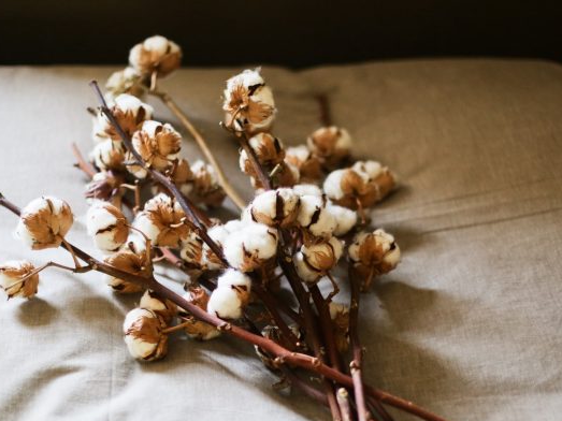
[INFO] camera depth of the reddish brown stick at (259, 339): 0.92 m
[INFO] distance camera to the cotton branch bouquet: 0.91 m
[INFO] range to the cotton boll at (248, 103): 0.97 m
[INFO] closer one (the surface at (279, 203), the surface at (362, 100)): the surface at (279, 203)
